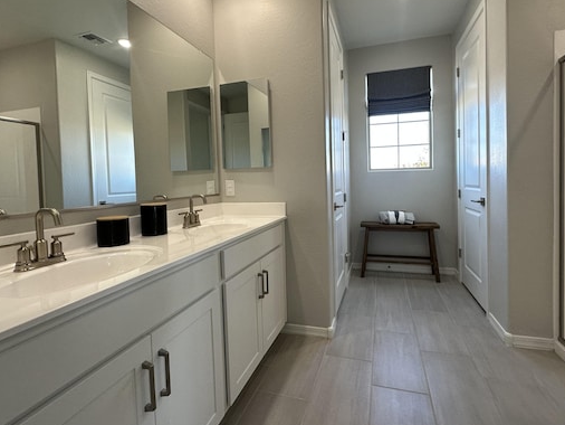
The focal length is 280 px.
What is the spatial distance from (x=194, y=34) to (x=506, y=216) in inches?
93.6

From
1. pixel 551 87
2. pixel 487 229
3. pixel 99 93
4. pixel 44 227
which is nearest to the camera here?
pixel 44 227

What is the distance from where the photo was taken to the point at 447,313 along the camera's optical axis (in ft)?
7.49

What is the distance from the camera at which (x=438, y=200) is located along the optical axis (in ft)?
10.1

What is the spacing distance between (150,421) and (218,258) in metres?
0.53

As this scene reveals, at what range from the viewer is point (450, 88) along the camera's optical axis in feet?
9.50

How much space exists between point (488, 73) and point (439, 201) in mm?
1495

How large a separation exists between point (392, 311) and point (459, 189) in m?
1.43

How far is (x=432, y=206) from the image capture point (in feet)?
10.2

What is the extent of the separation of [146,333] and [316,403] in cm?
99

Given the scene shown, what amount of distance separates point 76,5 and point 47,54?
29 cm

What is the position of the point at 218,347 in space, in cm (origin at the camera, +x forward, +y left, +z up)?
(122, 26, -54)

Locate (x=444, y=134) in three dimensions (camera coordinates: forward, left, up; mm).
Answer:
(2982, -1794, 863)

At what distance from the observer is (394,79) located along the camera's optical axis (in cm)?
308

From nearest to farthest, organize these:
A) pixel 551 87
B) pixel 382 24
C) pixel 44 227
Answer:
pixel 44 227 → pixel 551 87 → pixel 382 24

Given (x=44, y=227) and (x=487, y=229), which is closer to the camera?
(x=44, y=227)

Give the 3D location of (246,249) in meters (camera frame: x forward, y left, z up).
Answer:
(1.44, 0.17, -0.18)

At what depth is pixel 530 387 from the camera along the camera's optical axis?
4.82 feet

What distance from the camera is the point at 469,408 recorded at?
1362 mm

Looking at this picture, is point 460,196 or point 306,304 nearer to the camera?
point 306,304

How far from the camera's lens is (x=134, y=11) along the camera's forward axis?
4.67 feet

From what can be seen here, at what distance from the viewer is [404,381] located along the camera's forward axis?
5.13 feet

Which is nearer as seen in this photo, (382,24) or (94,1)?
(94,1)
